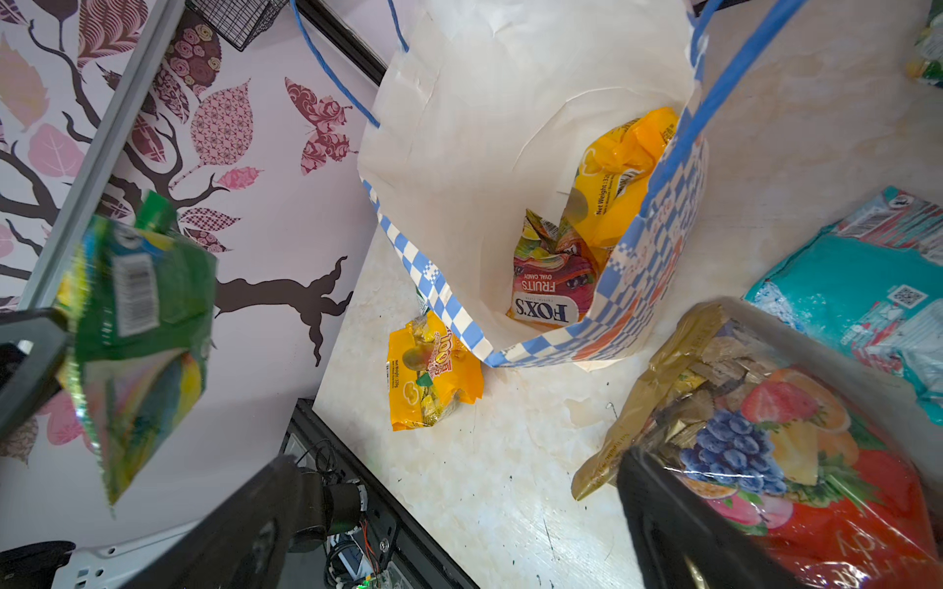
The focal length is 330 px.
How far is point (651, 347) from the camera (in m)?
0.346
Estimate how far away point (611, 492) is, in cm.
33.3
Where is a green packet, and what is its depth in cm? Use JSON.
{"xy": [138, 305], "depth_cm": 16.6}
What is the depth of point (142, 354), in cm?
16.9
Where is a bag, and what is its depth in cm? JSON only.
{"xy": [485, 101], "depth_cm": 38.2}
